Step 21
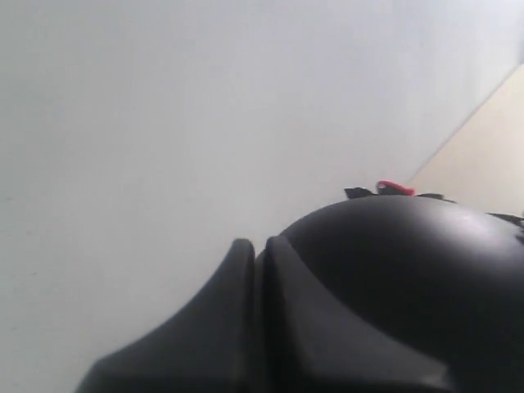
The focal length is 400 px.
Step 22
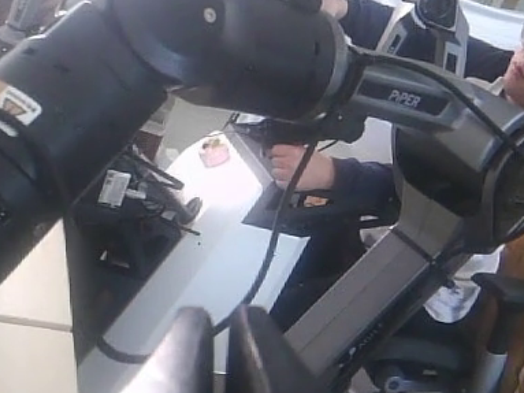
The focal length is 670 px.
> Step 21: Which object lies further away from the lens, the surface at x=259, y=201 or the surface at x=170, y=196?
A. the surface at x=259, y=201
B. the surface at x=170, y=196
A. the surface at x=259, y=201
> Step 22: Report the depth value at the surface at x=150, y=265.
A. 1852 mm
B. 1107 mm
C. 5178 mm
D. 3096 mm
B. 1107 mm
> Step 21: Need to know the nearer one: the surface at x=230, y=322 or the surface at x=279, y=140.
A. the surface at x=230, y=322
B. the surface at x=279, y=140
A. the surface at x=230, y=322
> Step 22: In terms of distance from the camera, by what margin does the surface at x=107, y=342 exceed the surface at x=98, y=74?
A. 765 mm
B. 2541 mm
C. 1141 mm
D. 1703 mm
A. 765 mm
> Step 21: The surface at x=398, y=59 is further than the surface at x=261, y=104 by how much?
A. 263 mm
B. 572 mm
A. 263 mm
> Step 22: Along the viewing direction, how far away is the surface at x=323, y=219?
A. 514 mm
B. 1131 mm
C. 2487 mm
B. 1131 mm
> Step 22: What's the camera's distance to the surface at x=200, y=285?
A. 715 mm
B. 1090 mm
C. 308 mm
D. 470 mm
B. 1090 mm
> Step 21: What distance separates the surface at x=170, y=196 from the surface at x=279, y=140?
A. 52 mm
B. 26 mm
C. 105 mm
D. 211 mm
D. 211 mm
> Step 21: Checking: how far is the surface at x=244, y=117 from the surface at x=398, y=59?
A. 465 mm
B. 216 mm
A. 465 mm
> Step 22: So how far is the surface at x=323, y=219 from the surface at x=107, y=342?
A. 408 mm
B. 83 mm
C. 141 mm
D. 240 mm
A. 408 mm
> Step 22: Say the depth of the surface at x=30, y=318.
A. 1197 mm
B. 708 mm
B. 708 mm
